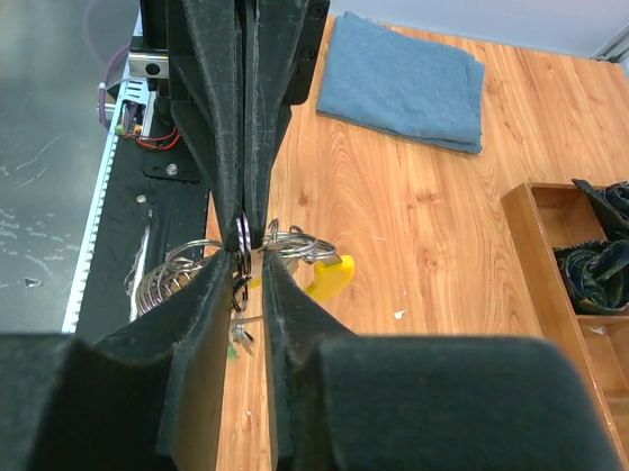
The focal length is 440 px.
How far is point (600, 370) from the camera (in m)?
0.505
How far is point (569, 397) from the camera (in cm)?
3.1
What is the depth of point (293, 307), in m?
0.093
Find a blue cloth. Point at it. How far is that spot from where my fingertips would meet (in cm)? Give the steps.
Where the fingertips would meet: at (246, 261), depth ~ 14.9 cm
Blue cloth: at (389, 82), depth ~ 64.0 cm
Forward = object depth - fingertip depth = 64.0 - 14.9 = 49.1 cm
Right of the fingertips ~ 18.9 cm
Down from the fingertips ~ -19.7 cm
Distance = sqrt(forward**2 + right**2 + down**2) = sqrt(49.1**2 + 18.9**2 + (-19.7)**2) = 56.2 cm
